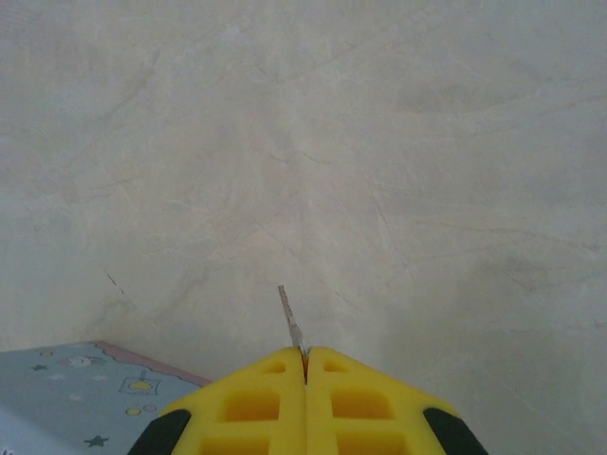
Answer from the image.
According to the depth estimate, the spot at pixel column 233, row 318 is 171 mm from the camera.
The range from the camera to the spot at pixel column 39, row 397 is 125 mm.
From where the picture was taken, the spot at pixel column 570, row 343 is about 114 mm away.
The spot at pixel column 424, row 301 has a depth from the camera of 135 mm.
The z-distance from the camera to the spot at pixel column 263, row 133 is 179 mm.
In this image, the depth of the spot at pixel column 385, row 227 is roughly 145 mm.
